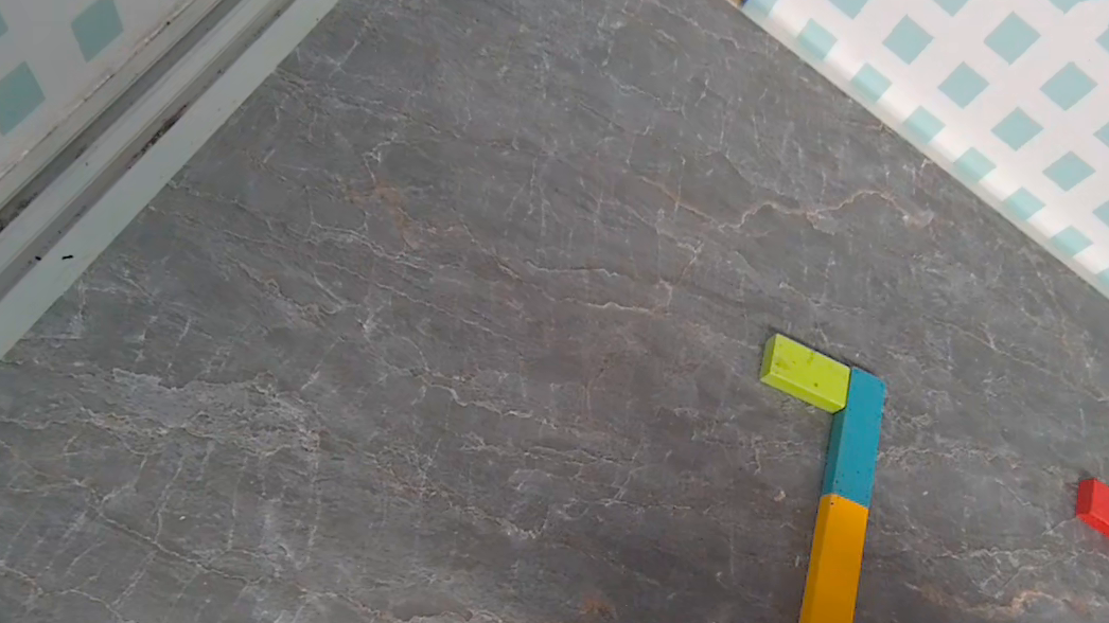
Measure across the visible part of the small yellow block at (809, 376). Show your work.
Physical span: about 6.3 cm
Opposite edges: (765, 355), (847, 394)
Apparent span = sqrt((847 - 765)^2 + (394 - 355)^2) = 91 px
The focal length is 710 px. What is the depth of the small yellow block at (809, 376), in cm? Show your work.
Distance = focal length * physical span / apparent span = 710 * 6.3 / 91 = 49.2 cm
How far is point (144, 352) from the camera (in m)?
0.35
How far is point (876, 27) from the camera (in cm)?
58.3
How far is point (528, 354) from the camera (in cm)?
42.3
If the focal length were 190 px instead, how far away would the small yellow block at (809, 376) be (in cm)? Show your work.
Distance = focal length * physical span / apparent span = 190 * 6.3 / 91 = 13.2 cm
